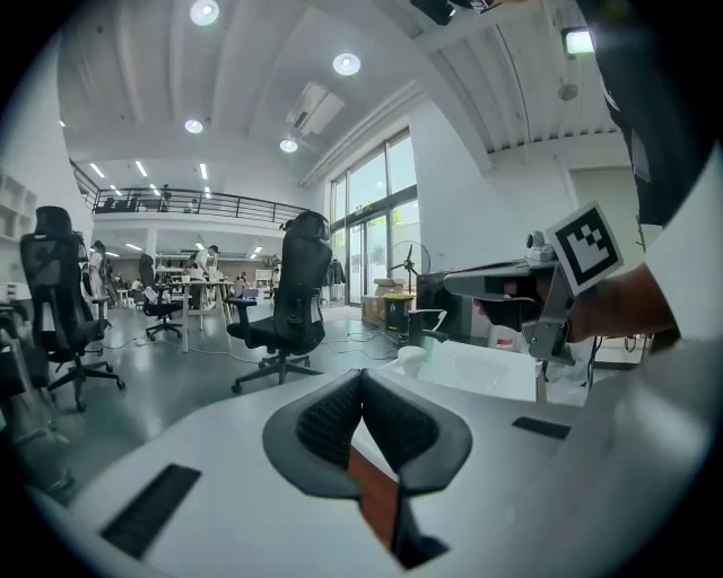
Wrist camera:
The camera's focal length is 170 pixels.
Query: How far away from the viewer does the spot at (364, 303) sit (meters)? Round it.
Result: 3.4 metres
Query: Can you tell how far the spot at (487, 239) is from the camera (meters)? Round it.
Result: 2.2 metres
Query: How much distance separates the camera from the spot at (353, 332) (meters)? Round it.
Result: 2.6 metres
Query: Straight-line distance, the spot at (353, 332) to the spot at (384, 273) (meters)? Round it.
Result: 2.0 metres
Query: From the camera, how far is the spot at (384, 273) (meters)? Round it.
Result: 4.2 metres
